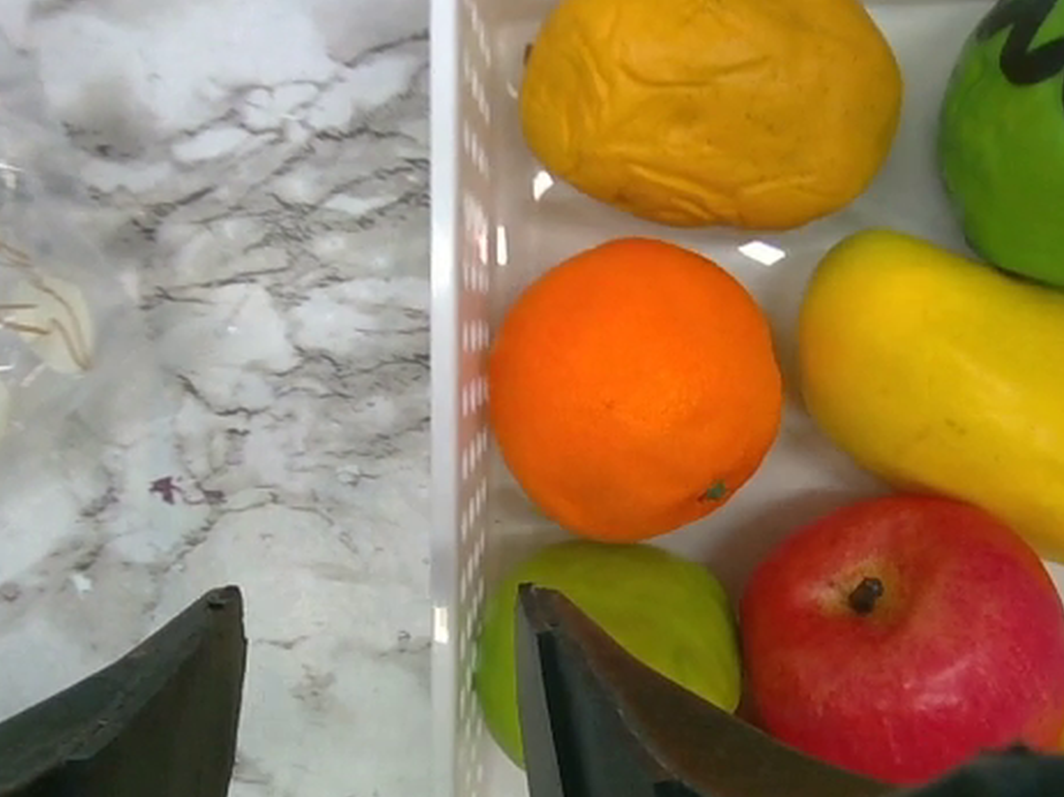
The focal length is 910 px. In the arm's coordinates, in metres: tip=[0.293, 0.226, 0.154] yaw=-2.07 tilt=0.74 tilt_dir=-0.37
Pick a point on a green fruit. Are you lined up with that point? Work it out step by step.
Green fruit: at (666, 609)
Going straight down, the gripper lands at: (425, 549)
Gap right in the picture ≈ 0.057 m
Gap up in the picture ≈ -0.021 m
Picture right, in the arm's axes = (cos(yaw), sin(yaw)) = (cos(-2.07), sin(-2.07)) = (-0.479, -0.878)
Picture up, in the arm's axes = (-sin(yaw), cos(yaw)) = (0.878, -0.479)
Move = gap right * picture right + gap up * picture up = 0.057 * (-0.479, -0.878) + (-0.021) * (0.878, -0.479) = (-0.046, -0.040) m
Target = tip + move = (0.293, 0.226) + (-0.046, -0.040) = (0.247, 0.186) m
Distance to move = sqrt((-0.046)^2 + (-0.040)^2) = 0.061 m
Lined up (within 0.02 m)? 0.061 >= 0.02, so no
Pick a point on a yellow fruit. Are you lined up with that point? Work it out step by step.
Yellow fruit: at (968, 383)
Going straight down, the gripper lands at: (425, 549)
Gap right in the picture ≈ 0.126 m
Gap up in the picture ≈ 0.034 m
Picture right, in the arm's axes = (cos(yaw), sin(yaw)) = (cos(-2.07), sin(-2.07)) = (-0.479, -0.878)
Picture up, in the arm's axes = (-sin(yaw), cos(yaw)) = (0.878, -0.479)
Move = gap right * picture right + gap up * picture up = 0.126 * (-0.479, -0.878) + 0.034 * (0.878, -0.479) = (-0.031, -0.127) m
Target = tip + move = (0.293, 0.226) + (-0.031, -0.127) = (0.262, 0.099) m
Distance to move = sqrt((-0.031)^2 + (-0.127)^2) = 0.131 m
Lined up (within 0.02 m)? 0.131 >= 0.02, so no
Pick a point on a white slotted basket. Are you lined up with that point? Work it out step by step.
White slotted basket: at (507, 222)
Going straight down, the gripper lands at: (425, 549)
Gap right in the picture ≈ 0.016 m
Gap up in the picture ≈ 0.083 m
Picture right, in the arm's axes = (cos(yaw), sin(yaw)) = (cos(-2.07), sin(-2.07)) = (-0.479, -0.878)
Picture up, in the arm's axes = (-sin(yaw), cos(yaw)) = (0.878, -0.479)
Move = gap right * picture right + gap up * picture up = 0.016 * (-0.479, -0.878) + 0.083 * (0.878, -0.479) = (0.065, -0.054) m
Target = tip + move = (0.293, 0.226) + (0.065, -0.054) = (0.358, 0.172) m
Distance to move = sqrt(0.065^2 + (-0.054)^2) = 0.085 m
Lined up (within 0.02 m)? 0.085 >= 0.02, so no
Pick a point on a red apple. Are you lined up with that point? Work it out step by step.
Red apple: at (906, 636)
Going straight down, the gripper lands at: (425, 549)
Gap right in the picture ≈ 0.108 m
Gap up in the picture ≈ -0.023 m
Picture right, in the arm's axes = (cos(yaw), sin(yaw)) = (cos(-2.07), sin(-2.07)) = (-0.479, -0.878)
Picture up, in the arm's axes = (-sin(yaw), cos(yaw)) = (0.878, -0.479)
Move = gap right * picture right + gap up * picture up = 0.108 * (-0.479, -0.878) + (-0.023) * (0.878, -0.479) = (-0.072, -0.084) m
Target = tip + move = (0.293, 0.226) + (-0.072, -0.084) = (0.221, 0.142) m
Distance to move = sqrt((-0.072)^2 + (-0.084)^2) = 0.111 m
Lined up (within 0.02 m)? 0.111 >= 0.02, so no
